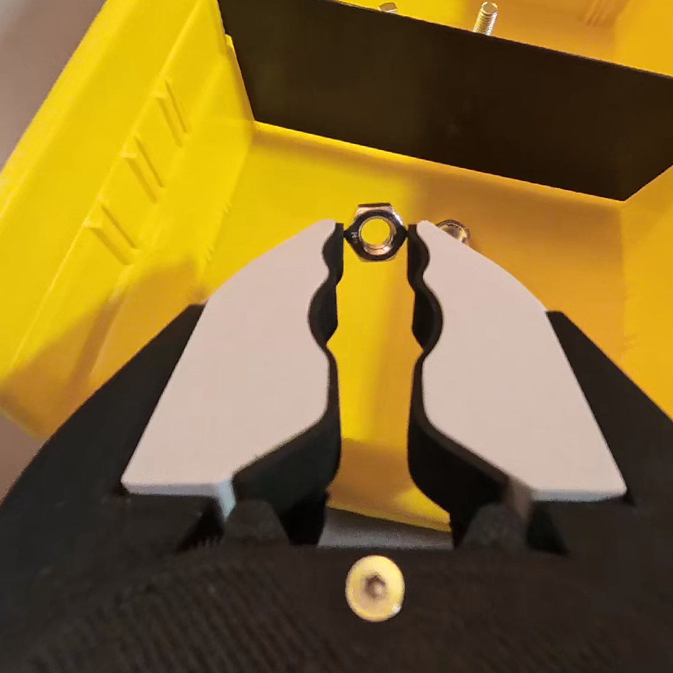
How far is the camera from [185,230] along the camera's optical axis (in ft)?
0.596

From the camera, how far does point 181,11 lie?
143mm

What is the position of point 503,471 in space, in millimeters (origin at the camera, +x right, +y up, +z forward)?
(23, -18, 69)

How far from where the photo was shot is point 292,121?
0.214 metres

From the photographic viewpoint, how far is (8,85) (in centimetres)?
23.5

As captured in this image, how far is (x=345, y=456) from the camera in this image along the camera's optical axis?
0.620 ft

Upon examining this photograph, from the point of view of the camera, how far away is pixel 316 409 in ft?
0.256

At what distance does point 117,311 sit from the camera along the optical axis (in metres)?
0.152

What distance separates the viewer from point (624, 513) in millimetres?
64

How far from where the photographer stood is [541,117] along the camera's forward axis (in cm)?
17.6

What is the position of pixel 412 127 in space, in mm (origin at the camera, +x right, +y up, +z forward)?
(34, 94, 200)

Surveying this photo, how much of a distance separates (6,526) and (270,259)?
63 mm

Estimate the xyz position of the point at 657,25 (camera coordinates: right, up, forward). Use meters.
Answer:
(0.164, 0.158, 0.208)
